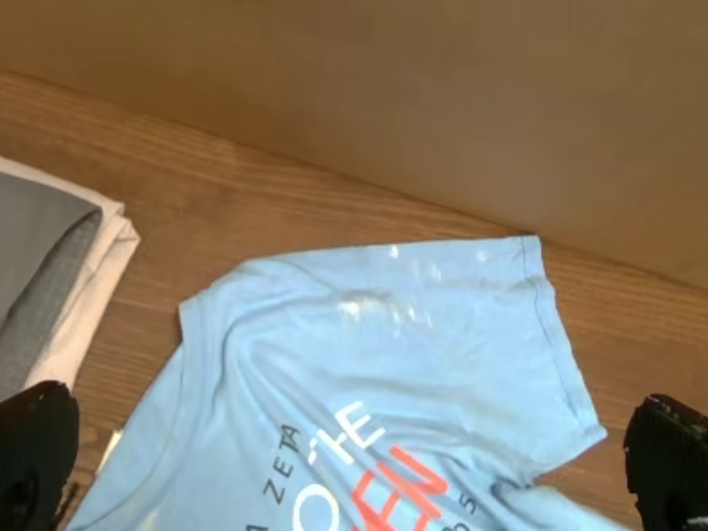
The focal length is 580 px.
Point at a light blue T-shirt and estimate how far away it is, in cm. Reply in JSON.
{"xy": [364, 402], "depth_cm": 44.3}
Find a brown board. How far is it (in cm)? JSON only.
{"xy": [612, 63], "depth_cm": 34.5}
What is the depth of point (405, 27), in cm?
35.5
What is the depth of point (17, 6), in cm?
41.4
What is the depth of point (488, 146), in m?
0.446
